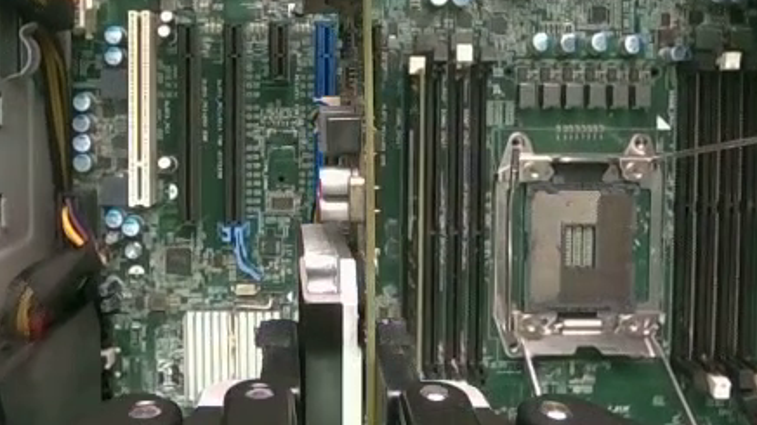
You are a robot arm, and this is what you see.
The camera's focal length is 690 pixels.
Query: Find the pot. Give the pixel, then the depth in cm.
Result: Not in frame.
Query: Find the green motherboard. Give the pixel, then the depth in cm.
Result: (209, 349), 30.9 centimeters
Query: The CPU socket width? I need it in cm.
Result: 7.6
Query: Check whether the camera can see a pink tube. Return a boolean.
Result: False
